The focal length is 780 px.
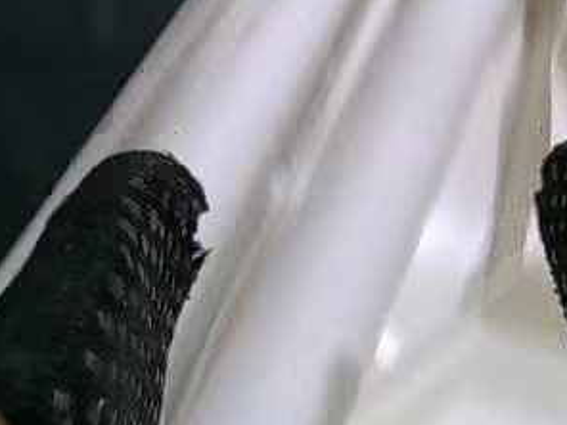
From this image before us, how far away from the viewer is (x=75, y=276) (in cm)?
7.0

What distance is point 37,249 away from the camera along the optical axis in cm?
7.5

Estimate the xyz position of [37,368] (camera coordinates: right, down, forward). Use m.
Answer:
(-0.019, 0.012, 0.061)

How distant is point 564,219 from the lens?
91 mm

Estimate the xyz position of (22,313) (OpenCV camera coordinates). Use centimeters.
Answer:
(-2.2, 0.8, 6.6)

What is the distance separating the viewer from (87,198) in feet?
0.27

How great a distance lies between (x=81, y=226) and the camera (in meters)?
0.08

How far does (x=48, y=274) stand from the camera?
0.230 feet

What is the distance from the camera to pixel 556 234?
94 millimetres

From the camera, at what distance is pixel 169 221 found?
9.0 centimetres

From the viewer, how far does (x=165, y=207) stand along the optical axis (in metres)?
0.09

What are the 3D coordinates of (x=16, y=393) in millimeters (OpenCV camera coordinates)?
(-20, 14, 59)
